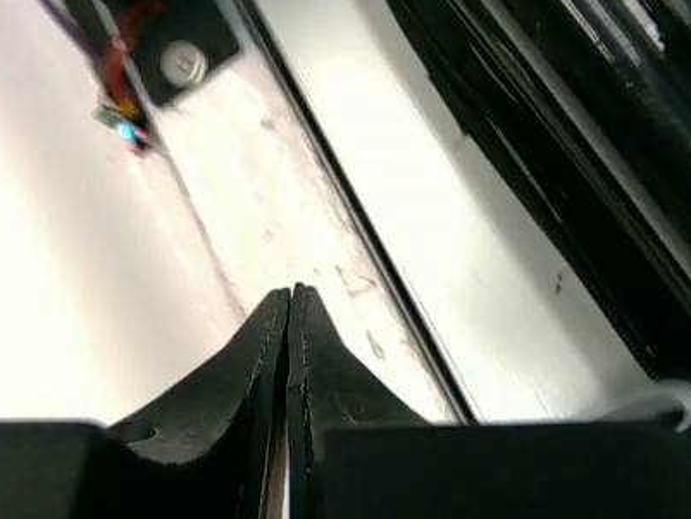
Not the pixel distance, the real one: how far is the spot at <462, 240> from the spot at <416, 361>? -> 7 centimetres
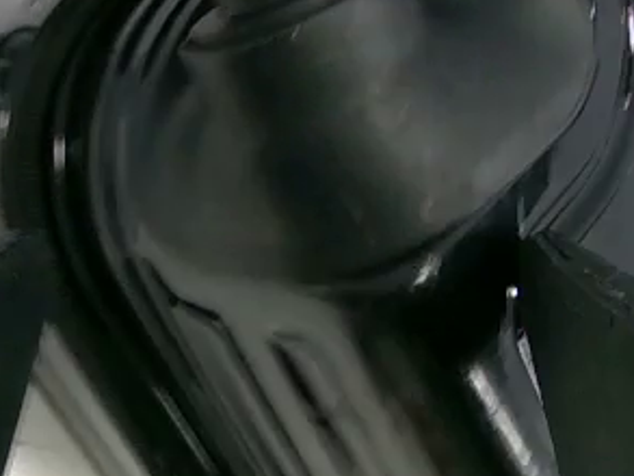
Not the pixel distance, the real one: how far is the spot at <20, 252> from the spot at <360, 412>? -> 6 centimetres
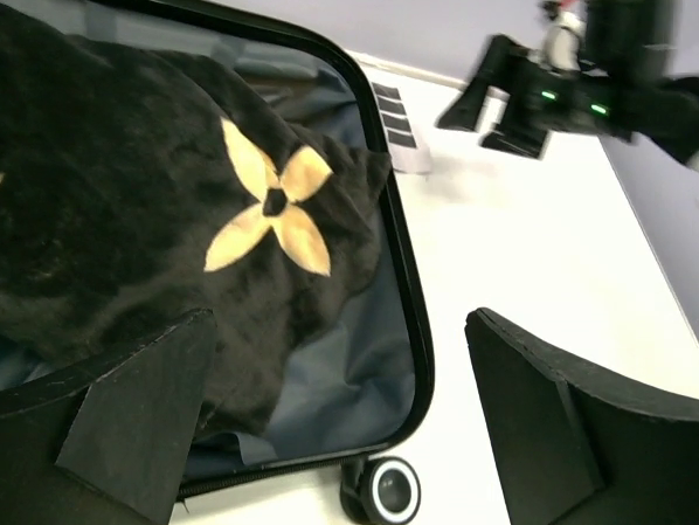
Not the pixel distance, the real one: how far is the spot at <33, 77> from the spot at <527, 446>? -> 33 centimetres
